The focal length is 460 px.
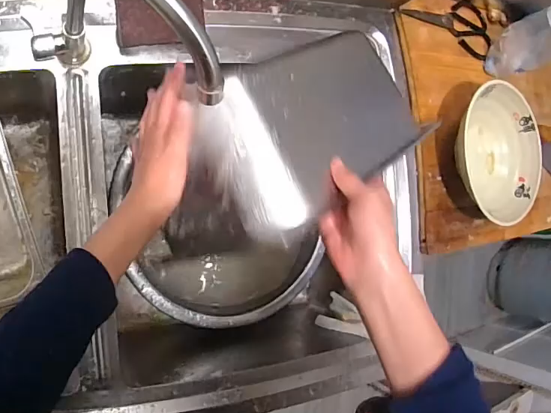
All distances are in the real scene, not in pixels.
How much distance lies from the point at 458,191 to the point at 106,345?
0.577m

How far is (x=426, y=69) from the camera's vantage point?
688 millimetres

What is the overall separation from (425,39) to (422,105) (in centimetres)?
11.4

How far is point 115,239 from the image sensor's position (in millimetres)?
353

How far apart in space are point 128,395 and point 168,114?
1.157 ft

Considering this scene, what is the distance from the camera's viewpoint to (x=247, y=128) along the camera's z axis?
0.401 m

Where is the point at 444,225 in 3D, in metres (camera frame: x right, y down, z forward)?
(0.272, 0.033, 0.698)

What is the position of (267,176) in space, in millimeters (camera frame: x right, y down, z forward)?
(-7, -26, 406)

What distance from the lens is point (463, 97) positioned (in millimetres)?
721

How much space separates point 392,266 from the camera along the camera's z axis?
370mm

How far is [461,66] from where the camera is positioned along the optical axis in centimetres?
72.4

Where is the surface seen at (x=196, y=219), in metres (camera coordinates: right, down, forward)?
(-0.077, 0.012, 0.449)

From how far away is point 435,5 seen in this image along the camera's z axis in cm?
72.2

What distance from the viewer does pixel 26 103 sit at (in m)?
0.676

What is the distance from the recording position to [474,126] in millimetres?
729
